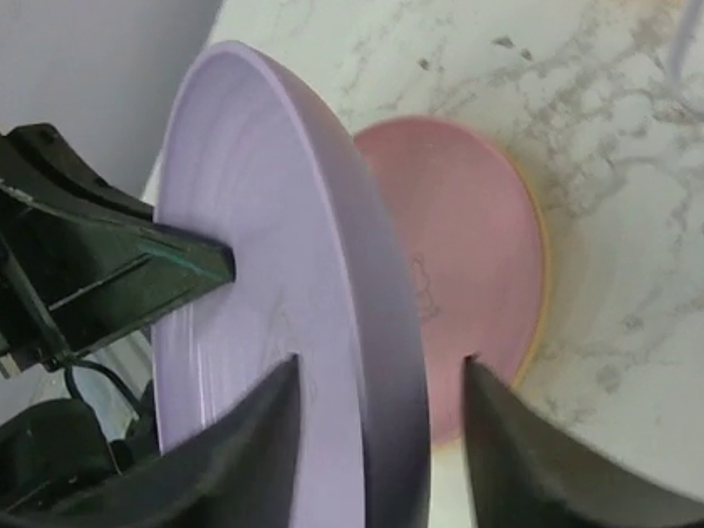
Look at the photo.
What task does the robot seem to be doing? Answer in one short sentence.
It seems to be moving or stacking dishes.
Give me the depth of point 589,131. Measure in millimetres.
350mm
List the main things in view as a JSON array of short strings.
["purple plate or shallow bowl", "pink round dish", "black gripper parts", "black cable", "marble-patterned surface"]
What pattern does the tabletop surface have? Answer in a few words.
Grey marble-like veining on white
